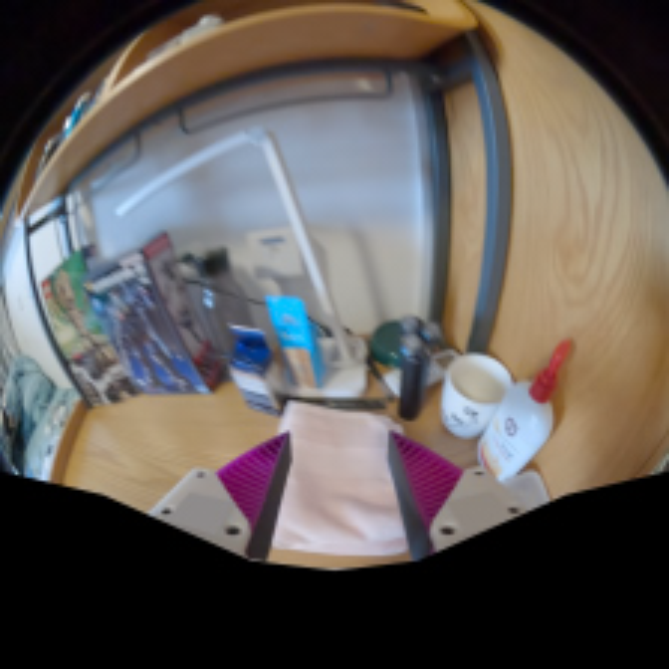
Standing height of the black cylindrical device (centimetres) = 15
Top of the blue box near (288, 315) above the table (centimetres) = 18
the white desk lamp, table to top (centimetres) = 41
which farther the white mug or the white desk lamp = white desk lamp
